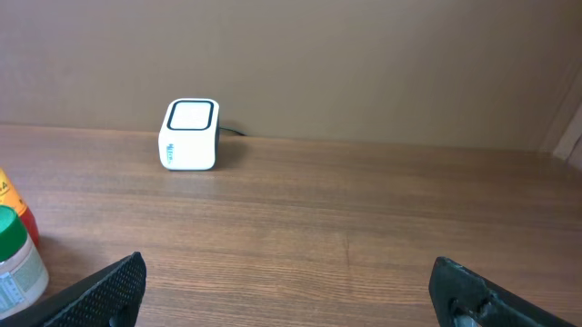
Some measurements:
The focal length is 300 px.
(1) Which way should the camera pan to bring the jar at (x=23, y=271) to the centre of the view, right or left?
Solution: left
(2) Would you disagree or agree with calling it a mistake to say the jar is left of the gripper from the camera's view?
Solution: disagree
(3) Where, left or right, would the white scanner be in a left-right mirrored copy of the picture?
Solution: right
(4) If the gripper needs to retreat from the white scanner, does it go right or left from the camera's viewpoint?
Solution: right
